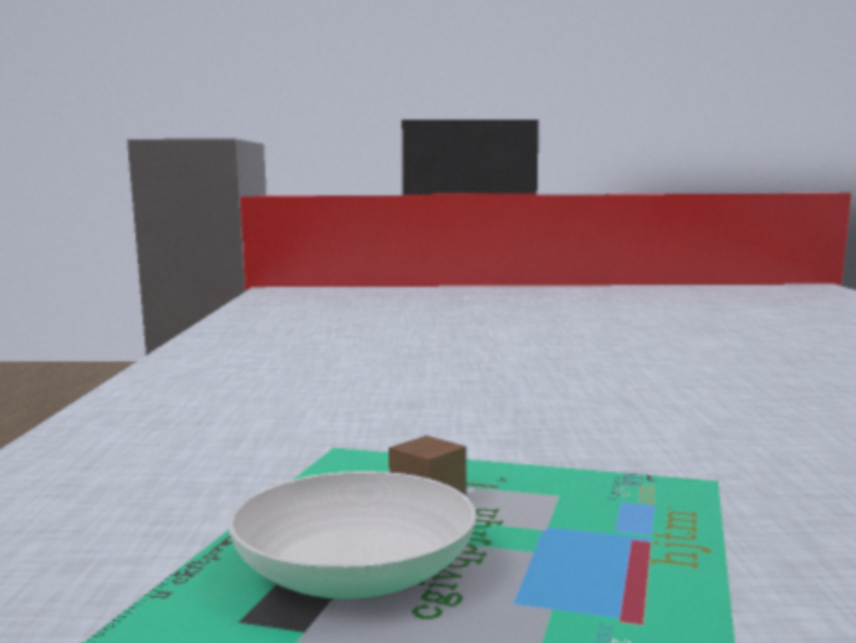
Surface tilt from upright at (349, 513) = 51°
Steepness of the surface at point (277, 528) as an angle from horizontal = 42°
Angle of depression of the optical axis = 10°
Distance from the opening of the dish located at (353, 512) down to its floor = 2.3 centimetres
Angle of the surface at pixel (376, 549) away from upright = 90°
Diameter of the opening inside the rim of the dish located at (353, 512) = 10.9 centimetres
